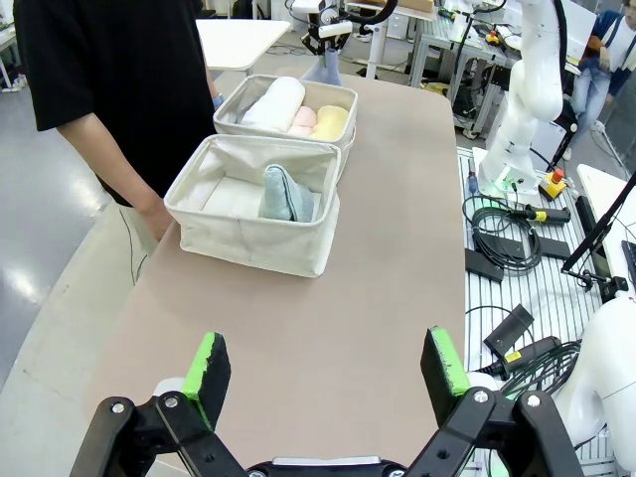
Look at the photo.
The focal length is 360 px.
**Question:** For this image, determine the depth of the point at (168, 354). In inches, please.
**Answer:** 20.9 in

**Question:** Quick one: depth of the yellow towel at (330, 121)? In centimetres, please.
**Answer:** 78.5 cm

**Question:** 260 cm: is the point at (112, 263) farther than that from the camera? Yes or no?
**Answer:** no

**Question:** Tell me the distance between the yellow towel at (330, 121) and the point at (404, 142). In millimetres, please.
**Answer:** 236 mm

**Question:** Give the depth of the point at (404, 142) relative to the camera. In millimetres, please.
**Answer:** 907 mm

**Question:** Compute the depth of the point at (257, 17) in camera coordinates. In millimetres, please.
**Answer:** 3515 mm

